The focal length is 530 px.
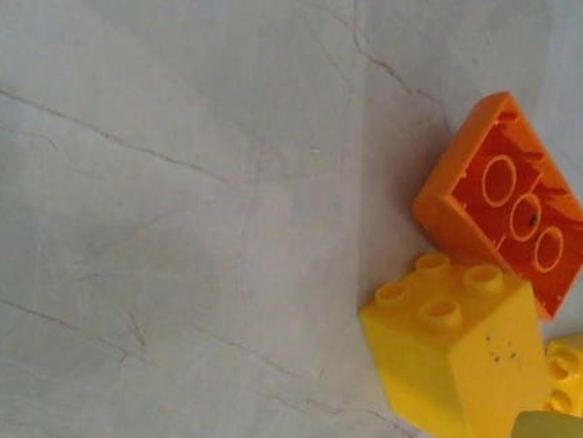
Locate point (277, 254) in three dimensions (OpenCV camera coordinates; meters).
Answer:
(-0.004, 0.009, 0.132)

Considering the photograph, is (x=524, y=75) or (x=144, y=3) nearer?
(x=144, y=3)

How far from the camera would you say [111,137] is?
0.10 metres

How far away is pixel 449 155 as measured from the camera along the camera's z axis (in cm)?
14.0

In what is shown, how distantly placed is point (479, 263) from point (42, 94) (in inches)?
4.58

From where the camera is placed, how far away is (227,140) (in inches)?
4.72

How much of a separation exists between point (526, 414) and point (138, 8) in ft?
0.34

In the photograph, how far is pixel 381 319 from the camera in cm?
14.4

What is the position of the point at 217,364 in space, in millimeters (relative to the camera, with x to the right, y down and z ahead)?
(-18, 35, 127)

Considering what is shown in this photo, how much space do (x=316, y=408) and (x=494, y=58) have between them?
0.12 metres

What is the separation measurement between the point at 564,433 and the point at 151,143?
0.294ft

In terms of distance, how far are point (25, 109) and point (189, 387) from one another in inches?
2.80

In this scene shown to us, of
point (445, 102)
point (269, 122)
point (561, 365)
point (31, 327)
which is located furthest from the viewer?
point (561, 365)

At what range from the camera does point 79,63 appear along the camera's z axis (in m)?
0.10

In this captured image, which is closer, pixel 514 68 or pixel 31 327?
pixel 31 327

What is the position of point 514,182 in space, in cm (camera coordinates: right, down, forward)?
(5.7, -0.9, 14.4)

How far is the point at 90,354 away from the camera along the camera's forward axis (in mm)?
108

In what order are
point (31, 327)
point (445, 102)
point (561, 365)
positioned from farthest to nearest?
point (561, 365) > point (445, 102) > point (31, 327)

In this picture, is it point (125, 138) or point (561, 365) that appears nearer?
point (125, 138)

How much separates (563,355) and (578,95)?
9.2cm

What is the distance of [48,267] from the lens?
0.10m

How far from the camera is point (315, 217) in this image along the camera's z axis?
5.39 inches

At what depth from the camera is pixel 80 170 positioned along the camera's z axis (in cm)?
10.2
